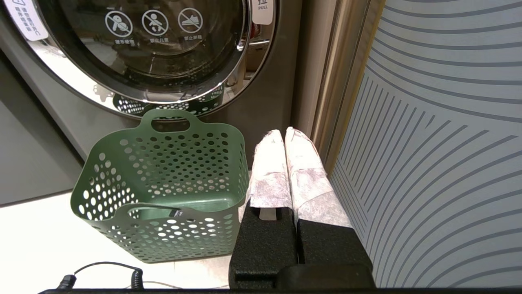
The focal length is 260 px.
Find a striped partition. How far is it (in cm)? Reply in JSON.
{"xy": [440, 142], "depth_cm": 23.8}
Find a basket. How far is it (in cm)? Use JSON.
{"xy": [162, 183], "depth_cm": 83.3}
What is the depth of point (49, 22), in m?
0.51
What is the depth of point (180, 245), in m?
0.64
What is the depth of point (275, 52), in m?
0.67
